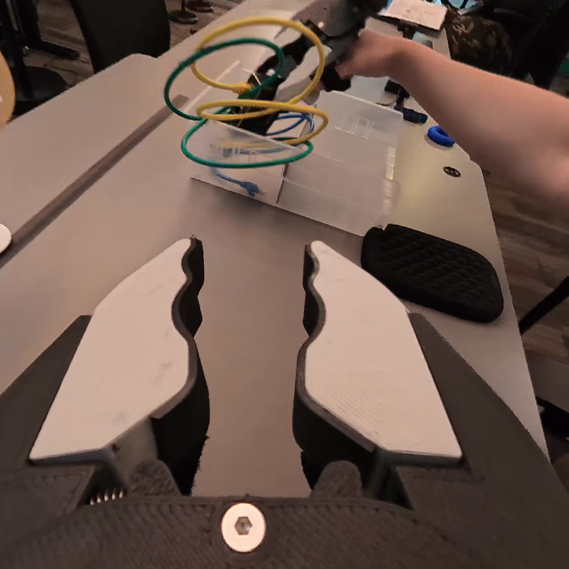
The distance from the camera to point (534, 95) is 0.415 metres.
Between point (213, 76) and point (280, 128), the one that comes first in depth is point (280, 128).
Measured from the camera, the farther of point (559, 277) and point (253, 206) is point (559, 277).
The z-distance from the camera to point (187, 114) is 0.464 metres.
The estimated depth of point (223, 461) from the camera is 0.304 metres.
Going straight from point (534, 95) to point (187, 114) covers 0.397 metres.
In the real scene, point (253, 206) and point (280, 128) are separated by 0.198 metres, point to point.
